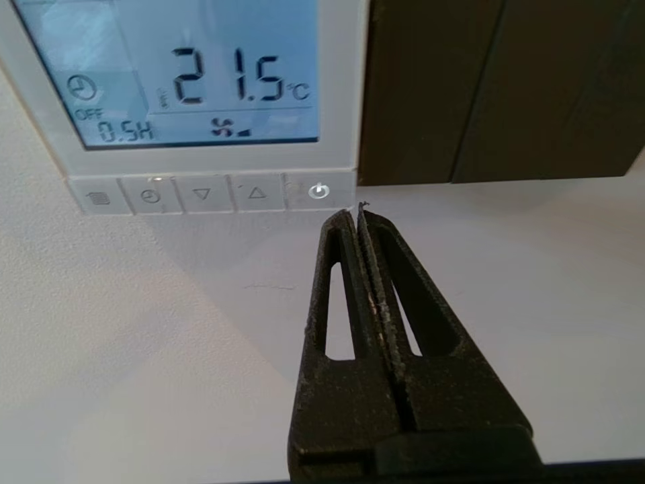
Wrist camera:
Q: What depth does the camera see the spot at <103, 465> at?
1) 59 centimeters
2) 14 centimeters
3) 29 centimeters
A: 3
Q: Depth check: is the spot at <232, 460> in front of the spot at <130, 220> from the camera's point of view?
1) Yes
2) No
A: 2
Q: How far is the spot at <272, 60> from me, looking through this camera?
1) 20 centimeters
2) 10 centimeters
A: 2
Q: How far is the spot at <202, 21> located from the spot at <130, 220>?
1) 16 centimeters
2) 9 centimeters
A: 2
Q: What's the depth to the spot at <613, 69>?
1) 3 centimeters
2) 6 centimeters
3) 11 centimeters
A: 3
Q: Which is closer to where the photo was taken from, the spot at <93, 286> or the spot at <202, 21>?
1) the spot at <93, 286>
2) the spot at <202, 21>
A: 2
